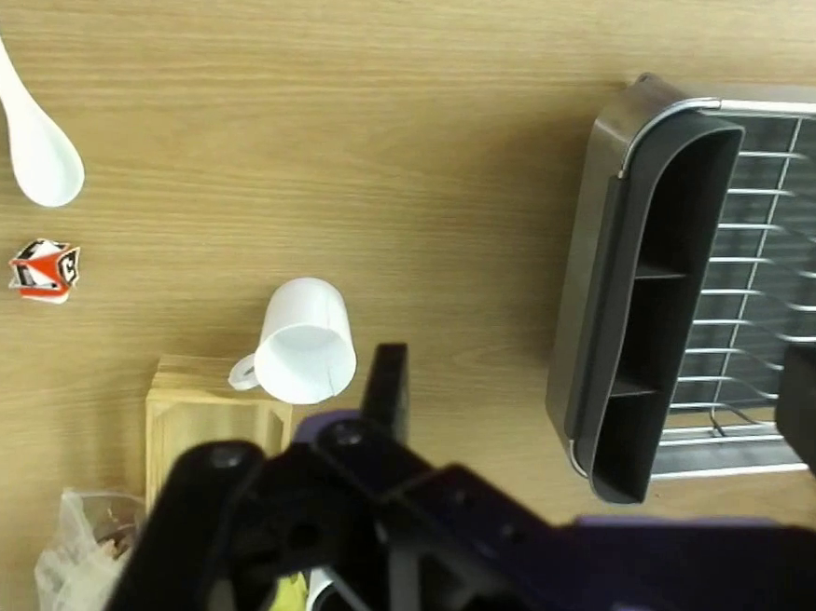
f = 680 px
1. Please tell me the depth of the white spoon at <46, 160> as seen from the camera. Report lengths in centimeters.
Approx. 47.6 cm.
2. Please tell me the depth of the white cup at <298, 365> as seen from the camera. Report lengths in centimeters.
Approx. 51.8 cm.
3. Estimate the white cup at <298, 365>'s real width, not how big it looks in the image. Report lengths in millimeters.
Approx. 76 mm.
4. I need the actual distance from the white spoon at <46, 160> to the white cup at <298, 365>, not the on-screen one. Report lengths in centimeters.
Approx. 22.6 cm.
